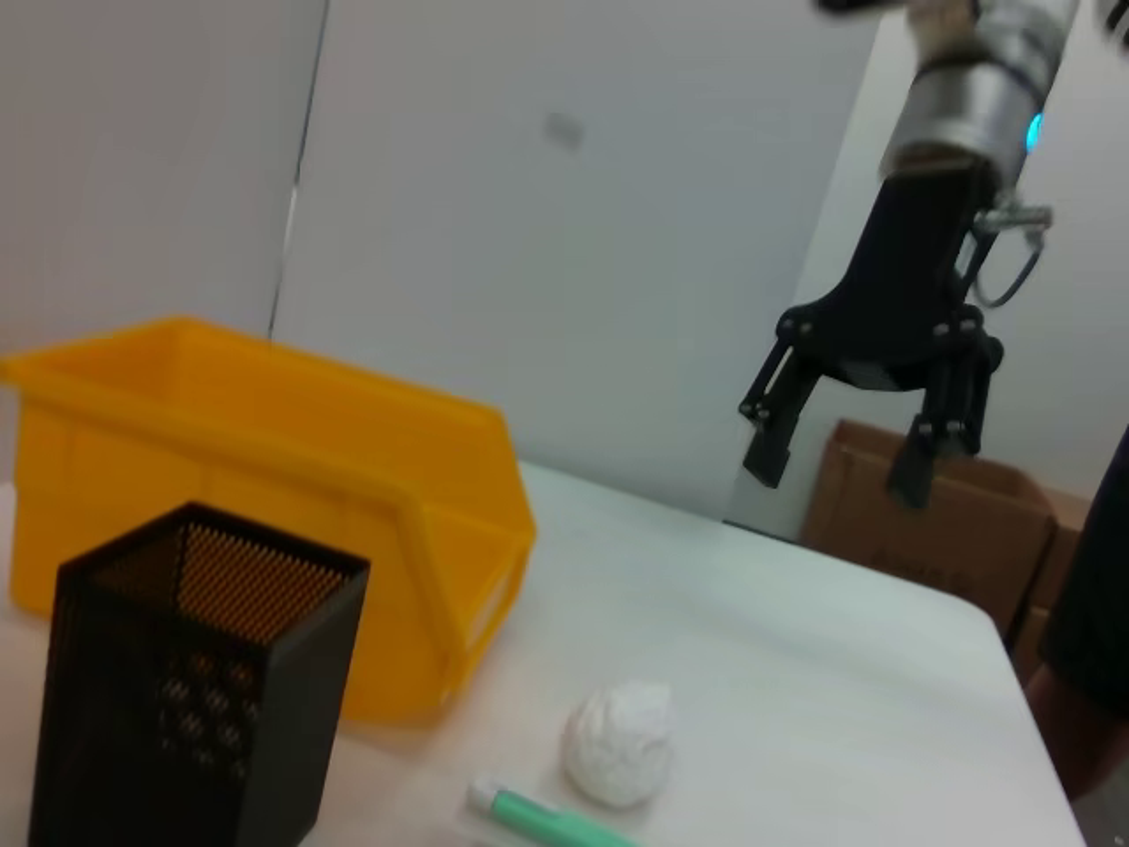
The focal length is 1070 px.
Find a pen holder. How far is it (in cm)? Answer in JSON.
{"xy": [205, 627], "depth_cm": 31.4}
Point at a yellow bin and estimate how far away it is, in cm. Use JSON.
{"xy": [147, 419], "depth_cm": 43.7}
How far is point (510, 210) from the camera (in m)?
0.829
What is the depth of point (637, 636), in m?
0.607
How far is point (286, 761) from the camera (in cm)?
34.8
